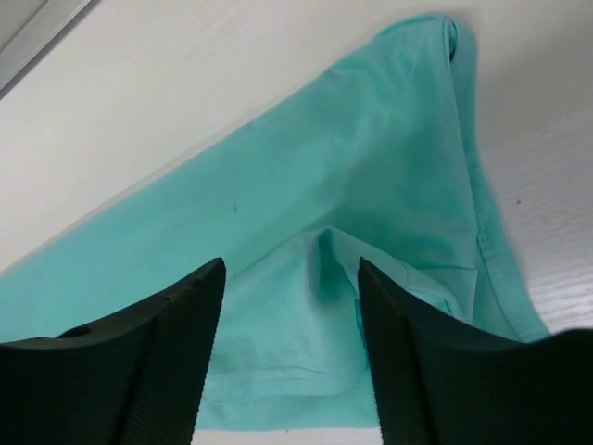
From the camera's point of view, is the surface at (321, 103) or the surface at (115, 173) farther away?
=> The surface at (115, 173), it's more distant.
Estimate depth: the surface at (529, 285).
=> 0.181 metres or so.
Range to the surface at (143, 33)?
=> That's 0.220 metres.
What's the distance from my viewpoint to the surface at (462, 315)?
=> 0.181 metres or so.
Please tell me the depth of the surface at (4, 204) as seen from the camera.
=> The surface at (4, 204) sits about 0.309 metres away.
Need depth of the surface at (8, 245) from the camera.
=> Roughly 0.321 metres from the viewpoint.
